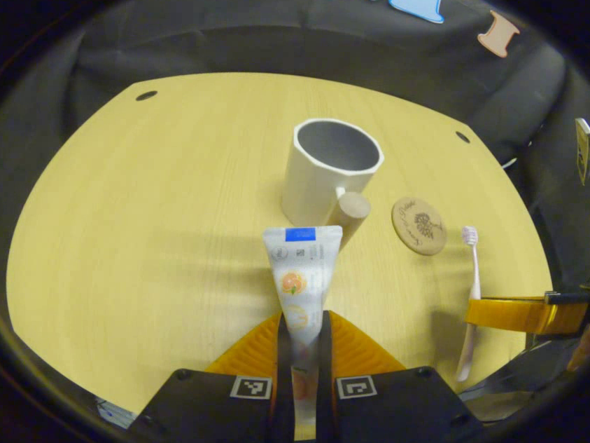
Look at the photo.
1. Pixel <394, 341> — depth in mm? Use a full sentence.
Seen from the camera, pixel <394, 341> lies at a depth of 180 mm.
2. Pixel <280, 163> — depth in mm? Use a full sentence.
Seen from the camera, pixel <280, 163> lies at a depth of 283 mm.
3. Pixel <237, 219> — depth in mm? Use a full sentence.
Seen from the camera, pixel <237, 219> lies at a depth of 233 mm.
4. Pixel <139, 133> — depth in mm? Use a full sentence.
Seen from the camera, pixel <139, 133> lies at a depth of 288 mm.
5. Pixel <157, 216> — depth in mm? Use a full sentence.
Seen from the camera, pixel <157, 216> lies at a depth of 220 mm.
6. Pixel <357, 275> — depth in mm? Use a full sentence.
Seen from the camera, pixel <357, 275> lies at a depth of 218 mm.
